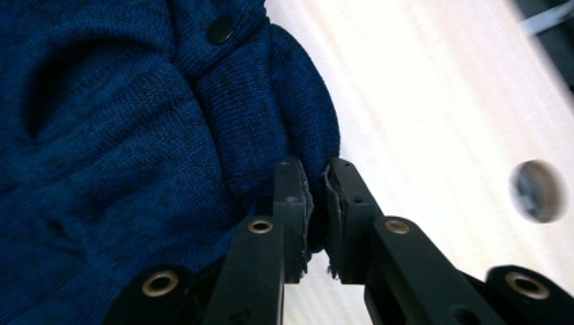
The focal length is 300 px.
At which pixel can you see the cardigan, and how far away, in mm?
(136, 136), 97 mm

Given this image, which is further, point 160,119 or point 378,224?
point 160,119

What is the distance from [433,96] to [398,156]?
0.059 meters

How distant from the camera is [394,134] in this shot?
0.688ft

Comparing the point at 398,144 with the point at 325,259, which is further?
the point at 398,144

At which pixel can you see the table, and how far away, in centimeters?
[433, 107], 22.2 centimeters

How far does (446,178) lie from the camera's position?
213mm

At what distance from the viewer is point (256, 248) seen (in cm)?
6.3

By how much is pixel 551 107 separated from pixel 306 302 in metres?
0.262

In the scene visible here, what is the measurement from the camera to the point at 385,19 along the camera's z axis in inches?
8.93

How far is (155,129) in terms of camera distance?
0.096 m

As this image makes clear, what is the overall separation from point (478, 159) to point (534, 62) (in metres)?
0.114

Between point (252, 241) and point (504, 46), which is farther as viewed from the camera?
point (504, 46)

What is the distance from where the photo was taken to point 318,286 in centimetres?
17.8

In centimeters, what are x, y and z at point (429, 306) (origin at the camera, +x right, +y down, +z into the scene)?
(2.4, 2.4, 4.8)

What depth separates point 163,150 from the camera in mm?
97

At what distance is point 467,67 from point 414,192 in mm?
119

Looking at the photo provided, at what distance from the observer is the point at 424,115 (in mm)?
219

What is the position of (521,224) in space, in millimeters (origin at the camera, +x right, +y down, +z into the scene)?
(178, 47, 220)
